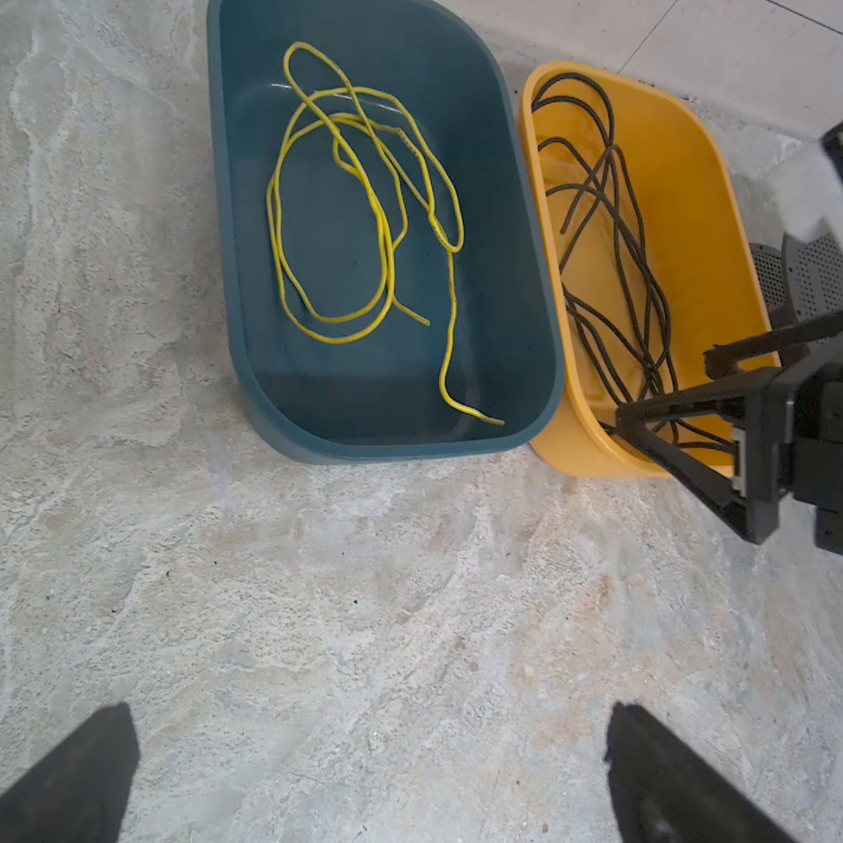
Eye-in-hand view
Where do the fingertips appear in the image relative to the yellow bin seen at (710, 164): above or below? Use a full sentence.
In the image, the fingertips are below the yellow bin seen at (710, 164).
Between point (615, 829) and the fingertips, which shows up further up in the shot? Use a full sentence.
The fingertips are further up in the shot.
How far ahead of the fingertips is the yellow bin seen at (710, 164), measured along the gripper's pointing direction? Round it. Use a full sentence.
For the fingertips to be even with the yellow bin seen at (710, 164), the arm must advance 35 centimetres.
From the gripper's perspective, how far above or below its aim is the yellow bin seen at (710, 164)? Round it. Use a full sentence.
In the wrist view, the vertical jog that puts the tool tip in line with the yellow bin seen at (710, 164) is 7 centimetres up.
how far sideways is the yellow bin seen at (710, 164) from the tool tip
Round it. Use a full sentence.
To line the gripper up with the yellow bin seen at (710, 164), it needs to move 24 centimetres to the right.
